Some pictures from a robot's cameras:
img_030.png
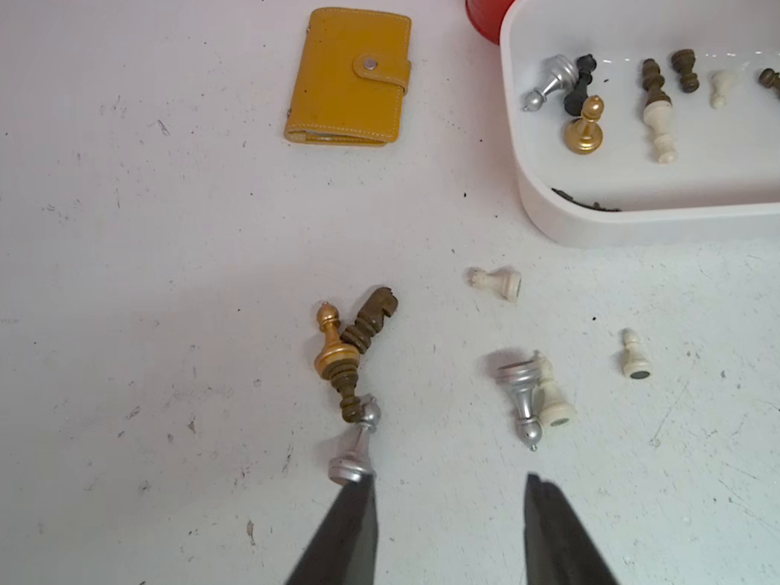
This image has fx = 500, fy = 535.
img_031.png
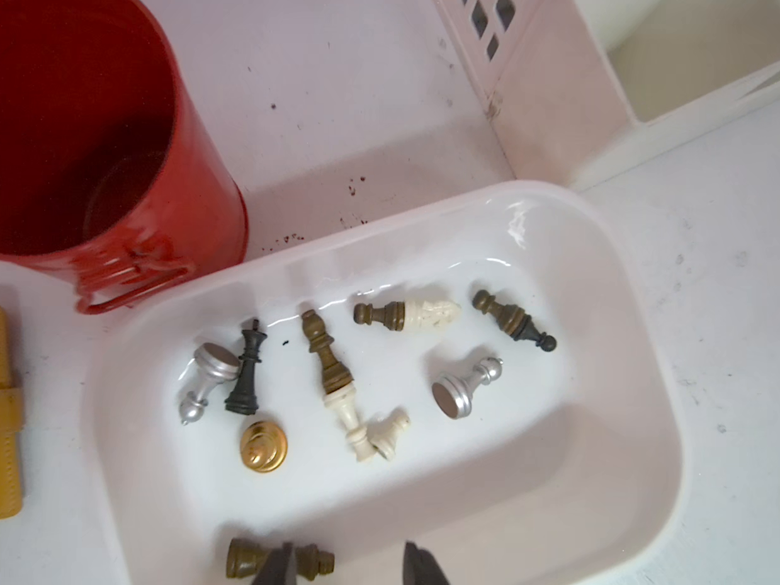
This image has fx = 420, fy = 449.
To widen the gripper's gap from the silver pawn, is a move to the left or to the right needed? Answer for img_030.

left

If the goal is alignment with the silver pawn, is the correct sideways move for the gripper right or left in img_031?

left

